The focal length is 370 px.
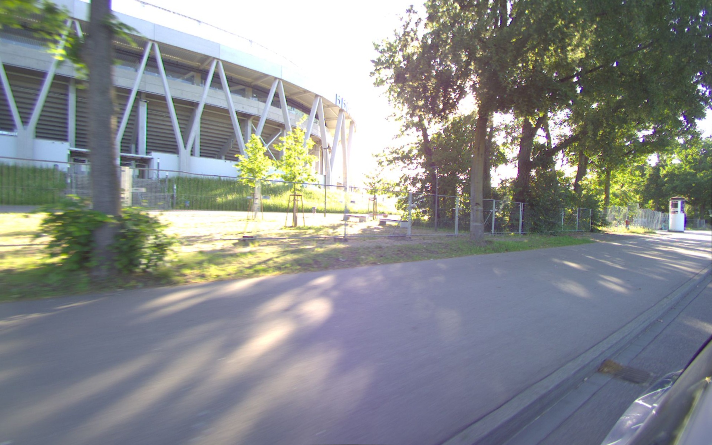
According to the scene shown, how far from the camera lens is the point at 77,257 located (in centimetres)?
566

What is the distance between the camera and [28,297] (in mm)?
4751

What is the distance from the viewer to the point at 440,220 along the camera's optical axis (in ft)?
88.9

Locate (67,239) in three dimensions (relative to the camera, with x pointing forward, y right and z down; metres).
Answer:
(5.37, -4.14, 0.29)

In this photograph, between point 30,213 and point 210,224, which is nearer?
point 30,213

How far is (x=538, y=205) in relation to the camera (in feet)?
76.8

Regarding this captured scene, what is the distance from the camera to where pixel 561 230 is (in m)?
24.6

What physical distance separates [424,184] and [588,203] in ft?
49.5

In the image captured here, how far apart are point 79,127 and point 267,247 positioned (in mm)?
61351

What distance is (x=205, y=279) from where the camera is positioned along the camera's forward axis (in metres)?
6.28

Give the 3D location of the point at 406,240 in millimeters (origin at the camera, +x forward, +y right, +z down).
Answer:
(13695, 2041, 793)

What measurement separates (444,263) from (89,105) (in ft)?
25.6

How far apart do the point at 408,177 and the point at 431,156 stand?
97.4 inches

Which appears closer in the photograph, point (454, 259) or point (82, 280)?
point (82, 280)

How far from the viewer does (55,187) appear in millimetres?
34156

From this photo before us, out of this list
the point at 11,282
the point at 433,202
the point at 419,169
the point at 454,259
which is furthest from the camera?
the point at 419,169

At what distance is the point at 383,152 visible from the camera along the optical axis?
3024 centimetres

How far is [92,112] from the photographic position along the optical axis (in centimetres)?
558

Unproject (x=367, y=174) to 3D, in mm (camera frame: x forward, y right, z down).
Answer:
(32039, 1397, -3705)

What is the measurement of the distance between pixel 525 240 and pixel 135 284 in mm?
15603

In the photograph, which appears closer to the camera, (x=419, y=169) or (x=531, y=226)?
(x=531, y=226)

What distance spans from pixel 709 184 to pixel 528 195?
241 ft

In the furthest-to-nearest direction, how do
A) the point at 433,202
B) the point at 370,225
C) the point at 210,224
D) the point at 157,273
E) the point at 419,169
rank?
1. the point at 419,169
2. the point at 433,202
3. the point at 370,225
4. the point at 210,224
5. the point at 157,273
